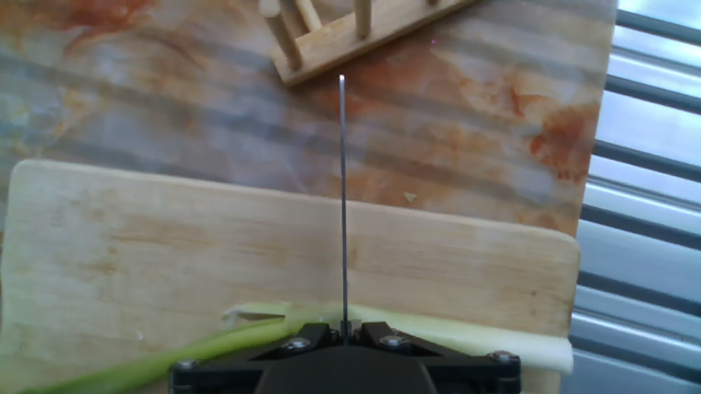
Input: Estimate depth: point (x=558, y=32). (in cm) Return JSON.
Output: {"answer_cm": 30.1}
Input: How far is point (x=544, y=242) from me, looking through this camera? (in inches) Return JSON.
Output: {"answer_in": 11.3}
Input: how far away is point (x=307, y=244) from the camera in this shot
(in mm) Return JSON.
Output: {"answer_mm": 290}
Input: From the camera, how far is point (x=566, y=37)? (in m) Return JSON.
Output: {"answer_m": 0.301}
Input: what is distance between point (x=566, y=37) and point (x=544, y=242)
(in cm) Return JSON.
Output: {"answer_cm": 12.5}
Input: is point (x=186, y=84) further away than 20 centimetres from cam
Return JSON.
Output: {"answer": true}
